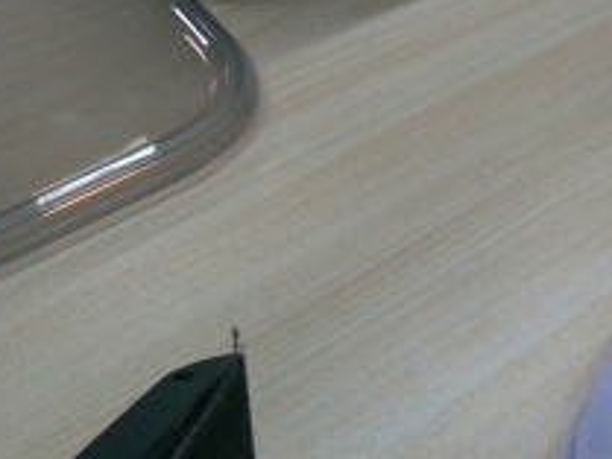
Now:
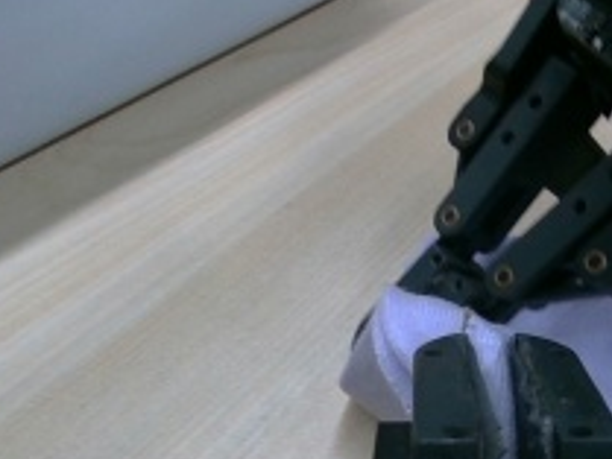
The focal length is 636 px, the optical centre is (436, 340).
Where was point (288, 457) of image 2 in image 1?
out of view
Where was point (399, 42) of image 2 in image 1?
out of view
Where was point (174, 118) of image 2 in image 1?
out of view
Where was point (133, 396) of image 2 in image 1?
[552, 103]
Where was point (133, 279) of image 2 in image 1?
[548, 25]
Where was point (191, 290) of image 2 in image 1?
[597, 40]
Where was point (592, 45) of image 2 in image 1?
out of view
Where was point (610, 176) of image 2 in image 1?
moved
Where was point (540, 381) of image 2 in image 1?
on the gripper
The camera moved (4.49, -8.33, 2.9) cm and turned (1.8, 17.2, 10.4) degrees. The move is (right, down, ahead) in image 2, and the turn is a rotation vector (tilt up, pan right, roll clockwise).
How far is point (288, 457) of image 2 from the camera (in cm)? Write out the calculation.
In image 1: out of view, so can't triangulate
Depth by eye ≈ 16.9 cm
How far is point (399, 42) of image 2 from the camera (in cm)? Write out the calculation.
In image 1: out of view, so can't triangulate
Depth by eye ≈ 29.3 cm
